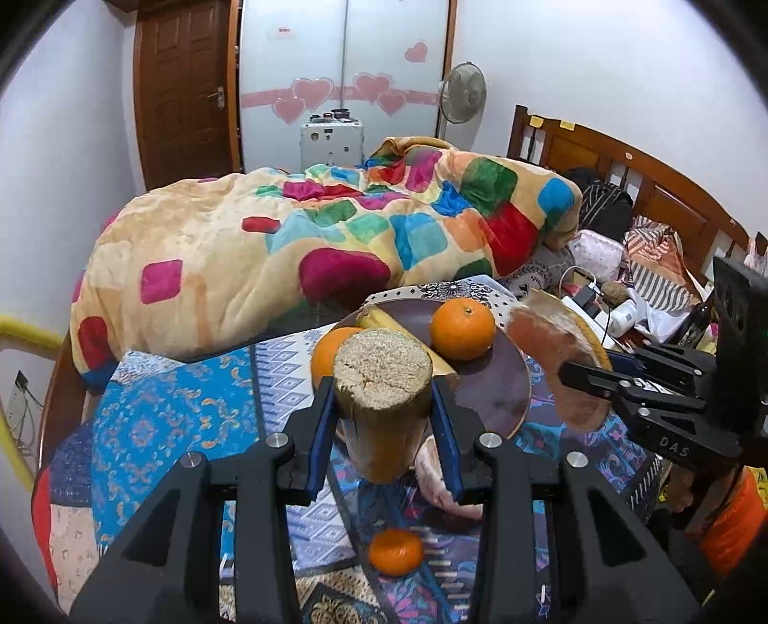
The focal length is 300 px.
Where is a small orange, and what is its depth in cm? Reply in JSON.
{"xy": [462, 328], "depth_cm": 25.6}
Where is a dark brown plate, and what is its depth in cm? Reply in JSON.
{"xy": [494, 384], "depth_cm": 25.2}
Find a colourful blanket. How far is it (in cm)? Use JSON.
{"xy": [193, 269], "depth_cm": 42.7}
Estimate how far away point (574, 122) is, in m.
1.006
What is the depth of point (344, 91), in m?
1.551
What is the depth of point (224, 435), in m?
0.207
